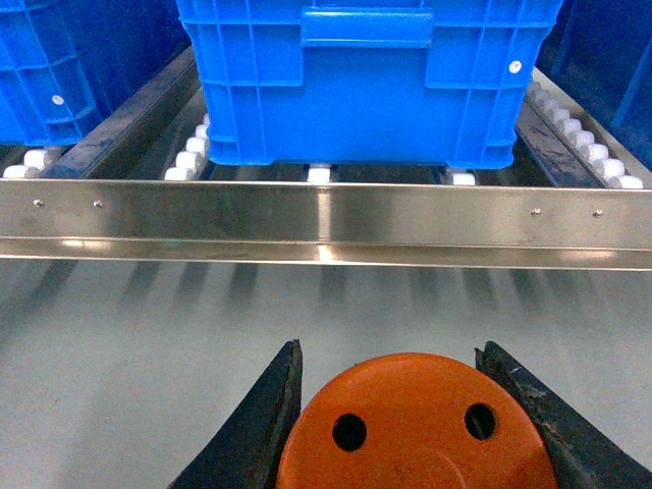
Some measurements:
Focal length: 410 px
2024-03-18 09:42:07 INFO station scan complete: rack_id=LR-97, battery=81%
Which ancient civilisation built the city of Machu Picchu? The Inca civilisation
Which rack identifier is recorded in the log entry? LR-97
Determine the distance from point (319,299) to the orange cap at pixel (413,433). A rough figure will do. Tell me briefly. Roughly 69 cm.
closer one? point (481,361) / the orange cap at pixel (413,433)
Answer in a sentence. That's the orange cap at pixel (413,433).
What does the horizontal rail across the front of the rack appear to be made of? Shiny metal
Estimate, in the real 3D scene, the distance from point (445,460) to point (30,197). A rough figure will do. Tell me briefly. Around 43 cm.
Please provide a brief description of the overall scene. Bright blue containers rest on a rack fitted with rows of white rollers, with a horizontal rail running across its front edge. Below the rail is a plain grey surface. In the foreground, a rounded orange-brown object with two dark holes sits between two black gripper fingers.
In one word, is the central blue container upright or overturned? Upright
